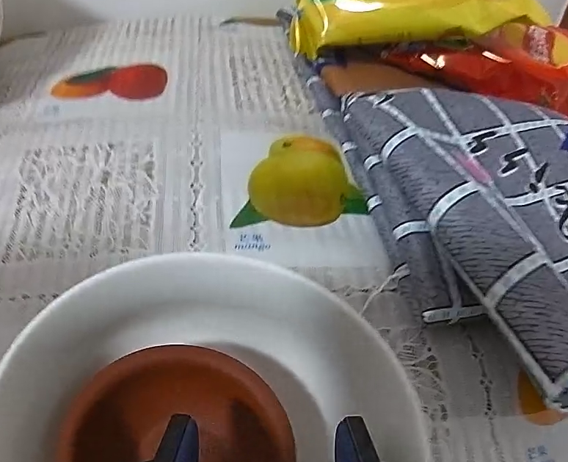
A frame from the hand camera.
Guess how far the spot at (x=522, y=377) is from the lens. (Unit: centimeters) 18.1 cm
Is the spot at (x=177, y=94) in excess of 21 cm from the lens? Yes
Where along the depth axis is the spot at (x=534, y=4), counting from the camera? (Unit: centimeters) 25.4 cm
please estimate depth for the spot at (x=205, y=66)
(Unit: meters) 0.317 m
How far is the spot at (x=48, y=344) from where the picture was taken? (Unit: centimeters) 11.3 cm
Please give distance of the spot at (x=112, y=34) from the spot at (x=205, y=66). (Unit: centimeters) 10.7 cm
